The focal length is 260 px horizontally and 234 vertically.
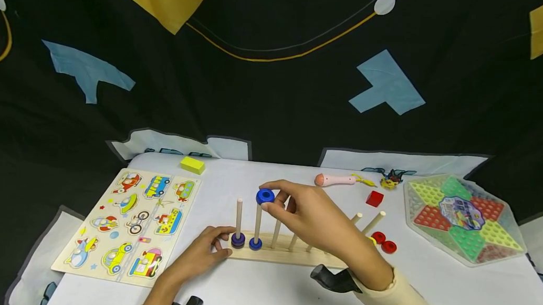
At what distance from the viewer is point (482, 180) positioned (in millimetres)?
724

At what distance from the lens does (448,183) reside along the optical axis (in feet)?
2.370

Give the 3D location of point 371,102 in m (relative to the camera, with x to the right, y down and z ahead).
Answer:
(0.199, -0.112, 0.532)

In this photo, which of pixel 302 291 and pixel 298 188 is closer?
pixel 298 188

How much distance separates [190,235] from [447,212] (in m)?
0.628

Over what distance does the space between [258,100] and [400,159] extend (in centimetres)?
43.0

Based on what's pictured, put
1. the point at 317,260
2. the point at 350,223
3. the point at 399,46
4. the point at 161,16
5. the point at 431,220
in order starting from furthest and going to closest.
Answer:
1. the point at 431,220
2. the point at 317,260
3. the point at 399,46
4. the point at 161,16
5. the point at 350,223

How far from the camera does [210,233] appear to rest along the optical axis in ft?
1.680

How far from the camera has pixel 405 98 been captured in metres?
0.518

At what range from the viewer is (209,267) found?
1.538 feet

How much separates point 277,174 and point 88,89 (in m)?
0.483

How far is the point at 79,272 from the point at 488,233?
2.971 ft

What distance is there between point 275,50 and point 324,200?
0.287 m

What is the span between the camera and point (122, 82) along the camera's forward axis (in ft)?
1.657

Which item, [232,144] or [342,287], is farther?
[232,144]

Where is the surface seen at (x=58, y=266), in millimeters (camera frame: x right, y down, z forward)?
(-431, 256, 482)

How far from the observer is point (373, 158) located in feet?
2.329

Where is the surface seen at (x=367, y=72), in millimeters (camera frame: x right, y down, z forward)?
(173, -160, 482)

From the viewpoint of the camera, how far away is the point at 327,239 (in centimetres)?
30.8

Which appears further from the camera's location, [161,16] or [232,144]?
[232,144]

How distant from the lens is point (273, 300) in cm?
48.0

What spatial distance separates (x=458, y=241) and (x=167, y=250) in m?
0.658

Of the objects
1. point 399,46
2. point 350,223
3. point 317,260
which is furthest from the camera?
point 317,260
